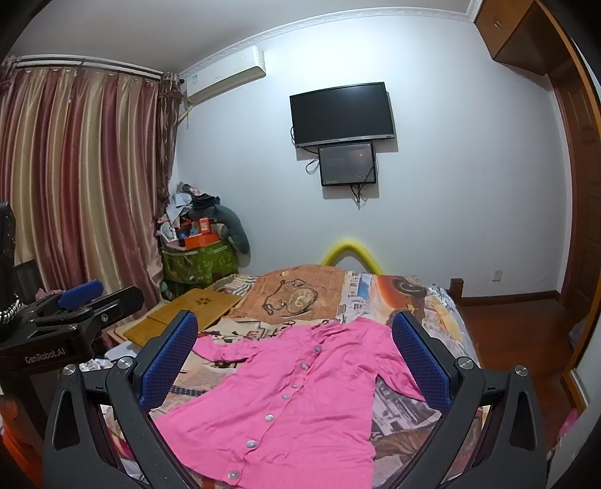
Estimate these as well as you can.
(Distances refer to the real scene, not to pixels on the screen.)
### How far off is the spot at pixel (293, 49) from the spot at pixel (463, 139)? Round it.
1.5 metres

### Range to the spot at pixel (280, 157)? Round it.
Close to 1.7 metres.

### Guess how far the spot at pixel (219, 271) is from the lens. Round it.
It's about 1.8 metres away.

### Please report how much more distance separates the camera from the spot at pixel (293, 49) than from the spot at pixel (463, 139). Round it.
By about 0.2 metres.

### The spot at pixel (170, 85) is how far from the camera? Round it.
That's 1.7 metres.

